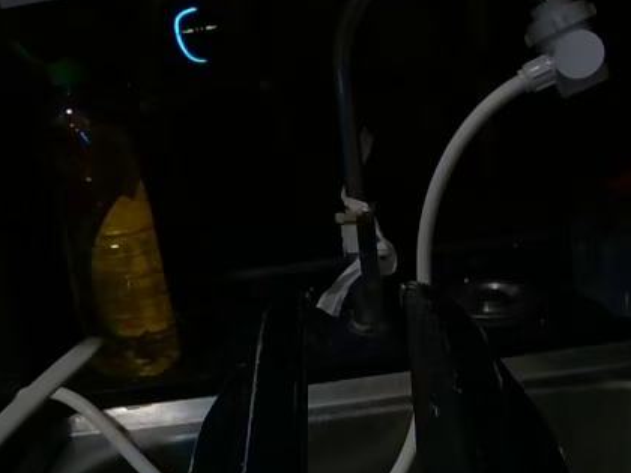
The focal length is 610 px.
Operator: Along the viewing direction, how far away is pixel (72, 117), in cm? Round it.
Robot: 45
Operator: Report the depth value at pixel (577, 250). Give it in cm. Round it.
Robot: 53
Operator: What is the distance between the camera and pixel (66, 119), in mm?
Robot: 455
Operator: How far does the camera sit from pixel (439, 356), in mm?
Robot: 85
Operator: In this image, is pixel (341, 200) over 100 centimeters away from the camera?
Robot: No
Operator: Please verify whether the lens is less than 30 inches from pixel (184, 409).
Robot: Yes
